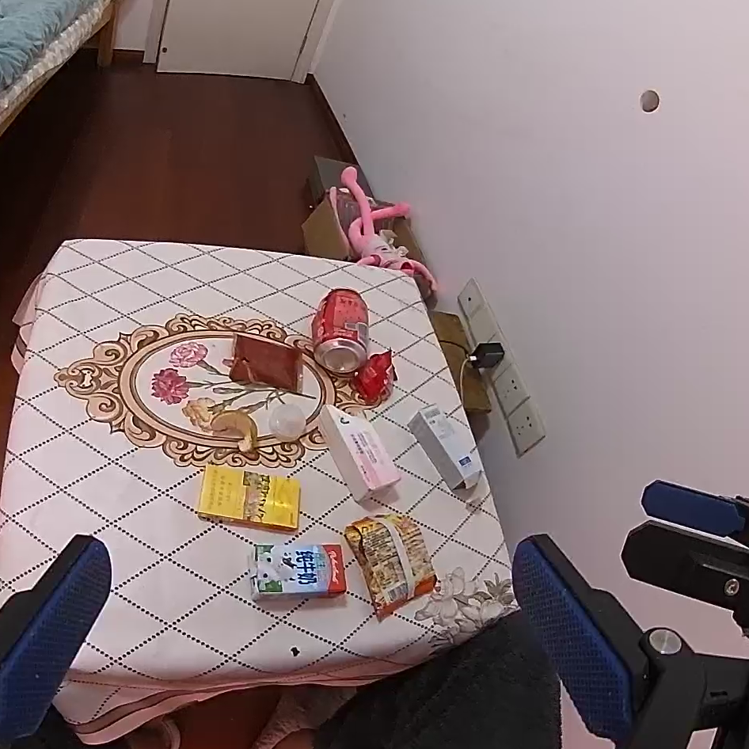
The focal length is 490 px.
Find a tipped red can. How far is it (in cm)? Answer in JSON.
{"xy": [341, 328], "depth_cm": 47.5}
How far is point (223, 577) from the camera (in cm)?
31.9
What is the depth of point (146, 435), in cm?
37.0
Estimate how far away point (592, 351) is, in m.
0.829
